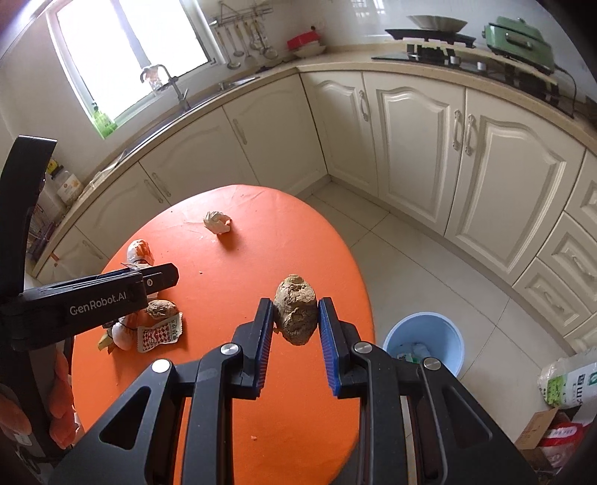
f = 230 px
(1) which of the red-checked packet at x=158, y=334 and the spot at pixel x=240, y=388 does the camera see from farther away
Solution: the red-checked packet at x=158, y=334
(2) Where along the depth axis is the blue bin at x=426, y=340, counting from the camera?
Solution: ~26.6 inches
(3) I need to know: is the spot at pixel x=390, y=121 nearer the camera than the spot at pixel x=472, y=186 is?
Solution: no
